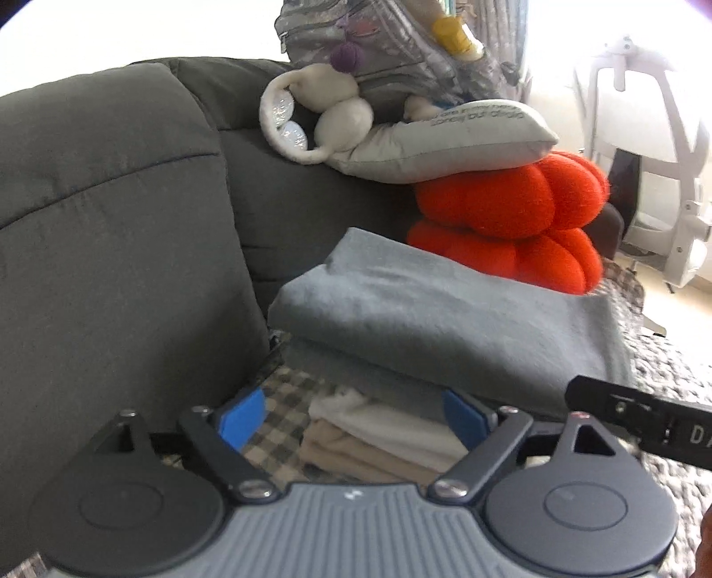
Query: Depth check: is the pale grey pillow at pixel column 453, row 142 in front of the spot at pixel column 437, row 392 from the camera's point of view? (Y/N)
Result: N
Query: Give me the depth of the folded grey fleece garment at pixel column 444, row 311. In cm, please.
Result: 21.8 cm
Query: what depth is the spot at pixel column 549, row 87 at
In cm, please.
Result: 143.8 cm
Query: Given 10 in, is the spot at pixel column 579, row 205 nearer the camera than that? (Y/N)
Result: N
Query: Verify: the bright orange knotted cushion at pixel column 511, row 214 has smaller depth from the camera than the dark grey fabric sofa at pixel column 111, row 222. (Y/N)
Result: N
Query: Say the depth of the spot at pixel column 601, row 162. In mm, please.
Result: 749 mm
